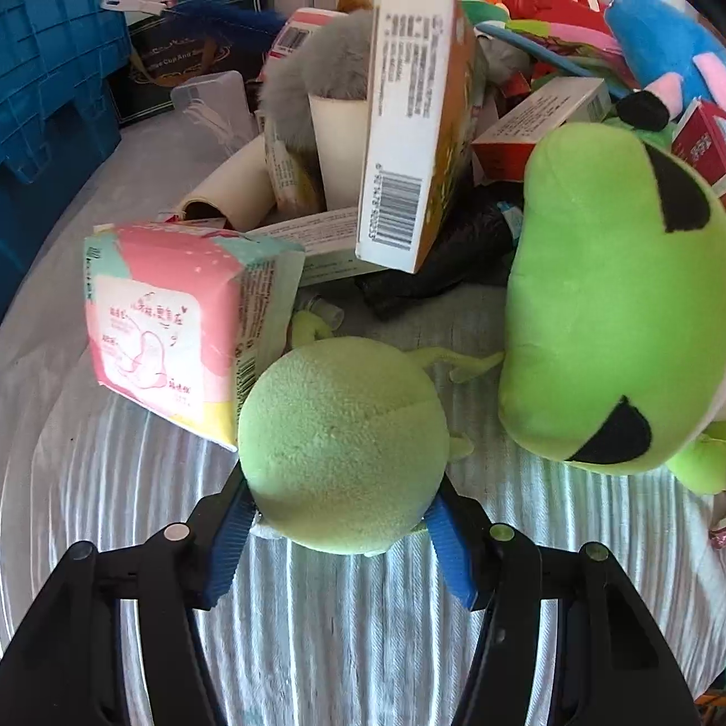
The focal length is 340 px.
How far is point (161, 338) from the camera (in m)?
0.102
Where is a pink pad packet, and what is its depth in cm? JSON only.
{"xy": [170, 330], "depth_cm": 10.0}
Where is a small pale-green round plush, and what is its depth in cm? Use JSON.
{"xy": [343, 444], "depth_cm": 8.3}
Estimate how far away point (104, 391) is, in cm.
14.5
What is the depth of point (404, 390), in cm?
8.9
